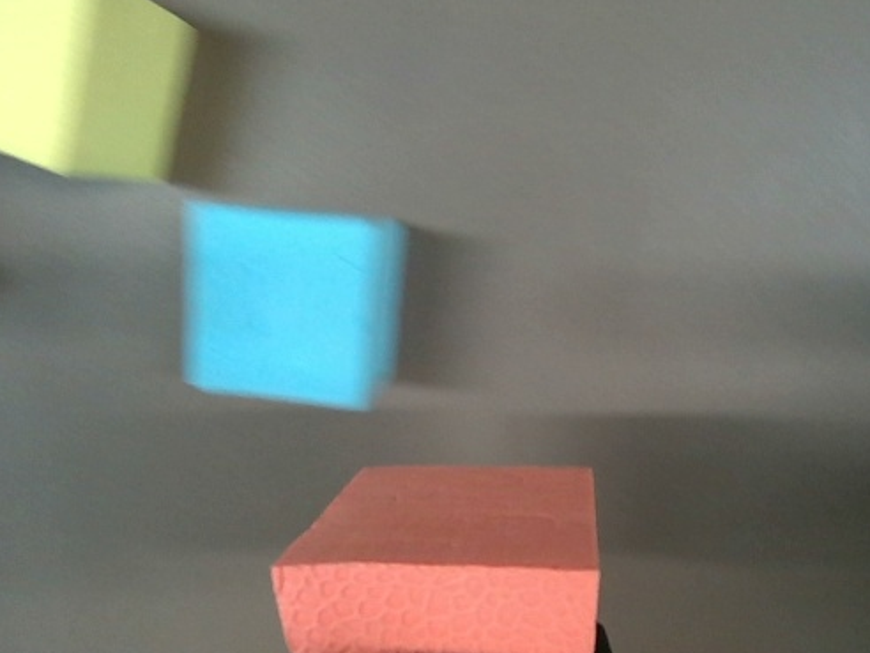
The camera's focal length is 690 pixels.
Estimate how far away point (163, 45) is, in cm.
24.4
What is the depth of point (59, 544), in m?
0.317
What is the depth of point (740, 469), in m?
0.297
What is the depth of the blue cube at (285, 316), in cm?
22.8
